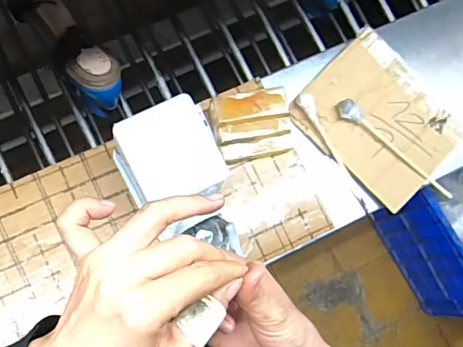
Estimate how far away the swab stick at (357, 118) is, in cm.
60.1
